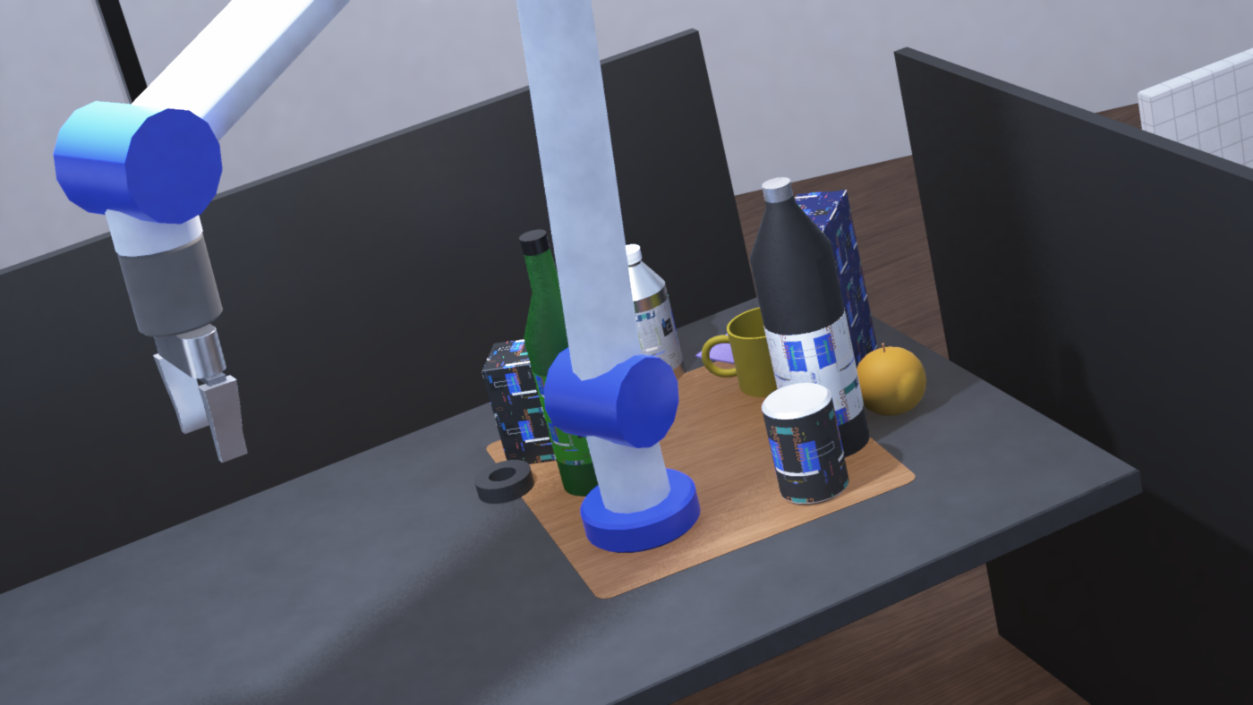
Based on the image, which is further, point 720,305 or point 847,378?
point 720,305

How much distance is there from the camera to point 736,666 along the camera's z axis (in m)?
2.069

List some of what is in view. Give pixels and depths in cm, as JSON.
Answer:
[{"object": "can", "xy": [805, 444], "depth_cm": 224.1}, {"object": "box", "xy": [516, 403], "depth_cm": 247.4}]

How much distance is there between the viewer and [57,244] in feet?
16.210

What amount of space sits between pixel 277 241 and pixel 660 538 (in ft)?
2.478

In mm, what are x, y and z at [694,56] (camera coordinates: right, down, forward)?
(90, -394, 2894)

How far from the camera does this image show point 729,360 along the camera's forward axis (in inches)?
103.74

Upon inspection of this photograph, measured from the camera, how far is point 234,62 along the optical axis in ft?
5.970

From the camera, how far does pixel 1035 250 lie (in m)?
2.623

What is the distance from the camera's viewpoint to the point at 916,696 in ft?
10.005

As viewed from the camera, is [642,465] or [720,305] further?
[720,305]

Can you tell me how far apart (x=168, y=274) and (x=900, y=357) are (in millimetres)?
901

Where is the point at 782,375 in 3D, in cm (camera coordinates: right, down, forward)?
(16.7, 2.4, 232.8)

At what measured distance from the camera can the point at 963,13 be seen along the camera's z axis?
15.834ft

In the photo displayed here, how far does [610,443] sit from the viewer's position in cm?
224.0

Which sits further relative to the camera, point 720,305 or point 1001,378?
point 720,305

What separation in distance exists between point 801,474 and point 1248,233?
1.691ft

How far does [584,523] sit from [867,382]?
1.163 feet
